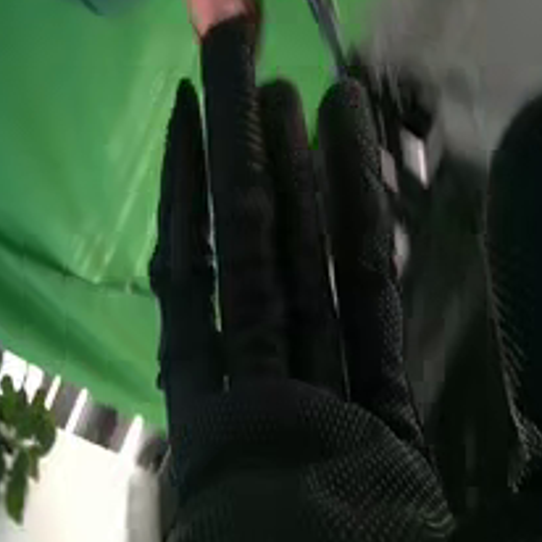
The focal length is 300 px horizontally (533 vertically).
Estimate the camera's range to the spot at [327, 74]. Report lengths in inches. ~49.6 in.
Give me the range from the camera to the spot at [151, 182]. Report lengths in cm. ~119.0 cm.
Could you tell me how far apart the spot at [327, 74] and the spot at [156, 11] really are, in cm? ~67.6 cm.
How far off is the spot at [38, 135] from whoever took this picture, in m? ~1.020 m.
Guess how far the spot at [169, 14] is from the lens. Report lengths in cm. ~104.9 cm.
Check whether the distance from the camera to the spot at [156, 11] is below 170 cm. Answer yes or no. Yes.
